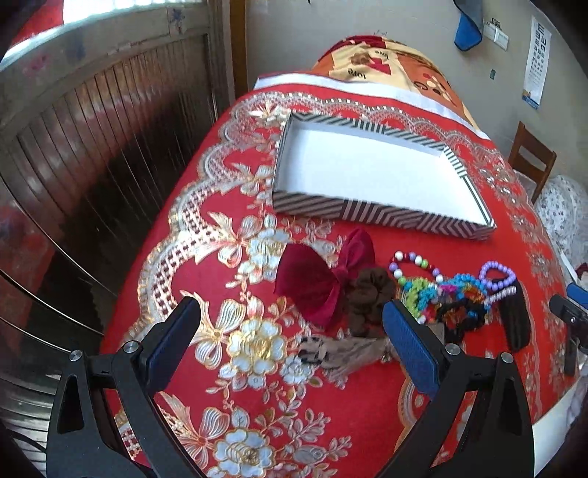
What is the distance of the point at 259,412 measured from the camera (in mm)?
147

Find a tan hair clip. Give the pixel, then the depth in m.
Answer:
[341, 355], 0.155 m

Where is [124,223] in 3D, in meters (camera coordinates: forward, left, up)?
(0.323, 0.296, 0.033)

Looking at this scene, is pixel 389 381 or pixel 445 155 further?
pixel 445 155

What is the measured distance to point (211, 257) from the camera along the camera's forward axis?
229mm

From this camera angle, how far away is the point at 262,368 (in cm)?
17.0

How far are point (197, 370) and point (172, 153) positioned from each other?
0.47 m

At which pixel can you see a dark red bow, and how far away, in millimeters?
[323, 279], 195 millimeters

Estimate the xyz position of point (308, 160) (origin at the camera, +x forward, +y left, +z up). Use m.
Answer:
(0.330, -0.027, 0.124)

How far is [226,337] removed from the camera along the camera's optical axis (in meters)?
0.18

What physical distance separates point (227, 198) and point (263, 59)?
0.76m

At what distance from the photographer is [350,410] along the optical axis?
149 millimetres

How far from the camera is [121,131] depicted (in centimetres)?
26.7

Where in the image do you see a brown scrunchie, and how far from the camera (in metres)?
(369, 298), 0.178 metres

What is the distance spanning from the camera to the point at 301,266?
186mm

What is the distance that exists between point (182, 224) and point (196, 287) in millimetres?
88

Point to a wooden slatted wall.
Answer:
(92, 146)

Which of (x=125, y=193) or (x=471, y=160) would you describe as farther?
(x=471, y=160)

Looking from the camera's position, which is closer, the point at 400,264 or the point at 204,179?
the point at 400,264

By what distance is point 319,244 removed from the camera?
24.5cm

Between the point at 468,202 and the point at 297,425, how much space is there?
0.40 meters
